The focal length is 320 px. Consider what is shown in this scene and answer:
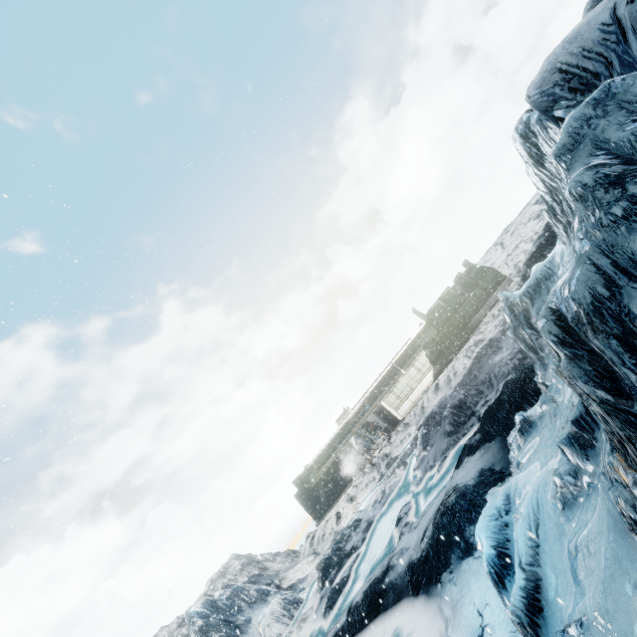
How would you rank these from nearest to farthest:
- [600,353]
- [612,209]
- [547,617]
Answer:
[612,209] → [600,353] → [547,617]

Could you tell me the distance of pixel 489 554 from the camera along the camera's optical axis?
6285mm

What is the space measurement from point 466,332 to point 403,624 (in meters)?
28.1

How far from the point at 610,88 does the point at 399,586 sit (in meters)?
12.7

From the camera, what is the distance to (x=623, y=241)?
305 centimetres

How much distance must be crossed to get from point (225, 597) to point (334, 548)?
12.9 meters

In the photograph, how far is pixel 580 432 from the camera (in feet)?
15.9

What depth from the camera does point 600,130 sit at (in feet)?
11.5

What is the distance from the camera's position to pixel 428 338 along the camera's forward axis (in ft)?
112

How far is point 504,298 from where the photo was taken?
777 cm

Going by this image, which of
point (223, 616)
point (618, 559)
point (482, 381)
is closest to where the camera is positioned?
point (618, 559)

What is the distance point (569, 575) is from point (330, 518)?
92.7 ft

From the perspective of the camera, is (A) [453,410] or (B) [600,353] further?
(A) [453,410]

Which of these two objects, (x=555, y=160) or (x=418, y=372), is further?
(x=418, y=372)

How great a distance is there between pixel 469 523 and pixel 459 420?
8213 mm

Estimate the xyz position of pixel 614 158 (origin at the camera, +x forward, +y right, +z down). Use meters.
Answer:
(3.28, 3.05, -1.64)

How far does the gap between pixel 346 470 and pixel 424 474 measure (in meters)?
19.0

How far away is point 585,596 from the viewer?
4332mm

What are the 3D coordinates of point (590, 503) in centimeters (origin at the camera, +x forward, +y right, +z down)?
(468, 400, 272)

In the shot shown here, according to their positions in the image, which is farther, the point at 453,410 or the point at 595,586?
the point at 453,410

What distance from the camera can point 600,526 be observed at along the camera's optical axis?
4.36 m

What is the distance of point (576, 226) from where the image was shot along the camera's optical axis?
3.60m

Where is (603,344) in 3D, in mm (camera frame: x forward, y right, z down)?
(3180, 2847, 263)
